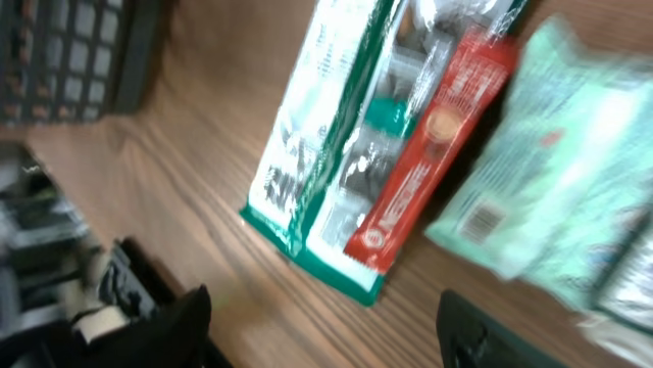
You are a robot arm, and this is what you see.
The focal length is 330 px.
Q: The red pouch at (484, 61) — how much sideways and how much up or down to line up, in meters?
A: 0.085 metres right; 0.057 metres up
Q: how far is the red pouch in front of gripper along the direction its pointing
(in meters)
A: 0.115 metres
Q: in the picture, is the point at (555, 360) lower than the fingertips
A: yes
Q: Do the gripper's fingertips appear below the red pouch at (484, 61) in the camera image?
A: yes
